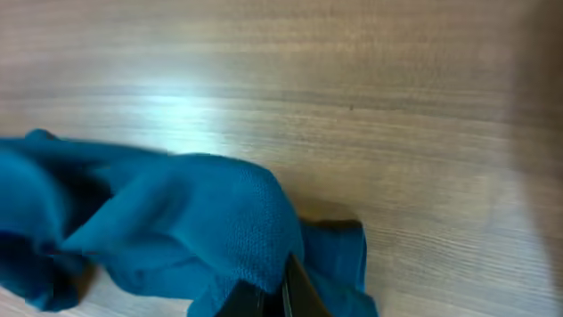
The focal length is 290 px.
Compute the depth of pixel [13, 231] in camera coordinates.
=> The z-distance from the camera to pixel [13, 231] is 0.288 m.
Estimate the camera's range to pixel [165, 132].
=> From where the picture was taken, pixel [165, 132] is about 0.348 m away.
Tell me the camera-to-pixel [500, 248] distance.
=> Pixel [500, 248] sits 0.257 m from the camera.
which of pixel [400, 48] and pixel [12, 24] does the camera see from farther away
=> Out of pixel [400, 48] and pixel [12, 24], the one further from the camera is pixel [12, 24].
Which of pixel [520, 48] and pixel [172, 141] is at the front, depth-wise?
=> From the camera's viewpoint, the closer of pixel [520, 48] and pixel [172, 141] is pixel [520, 48].
